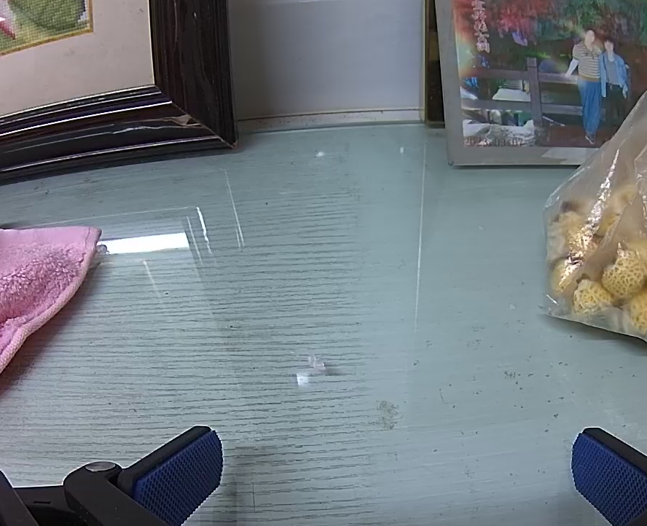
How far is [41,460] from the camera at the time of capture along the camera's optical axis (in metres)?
0.161

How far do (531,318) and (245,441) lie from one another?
0.115 meters

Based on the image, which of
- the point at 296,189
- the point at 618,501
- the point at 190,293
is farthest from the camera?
the point at 296,189

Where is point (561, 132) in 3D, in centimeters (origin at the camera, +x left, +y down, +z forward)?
(-14.2, -8.2, 30.3)

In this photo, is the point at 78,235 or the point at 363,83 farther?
the point at 363,83

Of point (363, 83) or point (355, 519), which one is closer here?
point (355, 519)

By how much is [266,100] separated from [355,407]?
0.986 ft

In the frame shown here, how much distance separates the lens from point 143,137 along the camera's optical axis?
33.9 cm

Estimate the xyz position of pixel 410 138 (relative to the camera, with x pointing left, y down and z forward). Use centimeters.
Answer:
(-5.6, -8.3, 35.0)

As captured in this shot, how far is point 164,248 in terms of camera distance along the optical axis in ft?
0.861

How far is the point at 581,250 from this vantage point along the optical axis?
185 millimetres

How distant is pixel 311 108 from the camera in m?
0.410

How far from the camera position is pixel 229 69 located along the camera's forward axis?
1.079ft

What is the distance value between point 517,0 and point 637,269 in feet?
0.730

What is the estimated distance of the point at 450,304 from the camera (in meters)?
0.209

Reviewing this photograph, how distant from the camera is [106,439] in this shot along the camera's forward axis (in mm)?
167

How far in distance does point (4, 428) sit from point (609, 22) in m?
0.397

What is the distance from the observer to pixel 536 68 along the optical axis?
30.3 centimetres

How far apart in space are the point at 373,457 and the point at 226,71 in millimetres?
261

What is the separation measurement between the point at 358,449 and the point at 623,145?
0.149m

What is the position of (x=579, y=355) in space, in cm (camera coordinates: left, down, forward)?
(-9.1, 3.3, 17.8)

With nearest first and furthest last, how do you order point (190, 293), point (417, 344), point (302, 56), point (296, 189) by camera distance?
point (417, 344) < point (190, 293) < point (296, 189) < point (302, 56)

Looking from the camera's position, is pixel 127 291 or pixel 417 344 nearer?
pixel 417 344
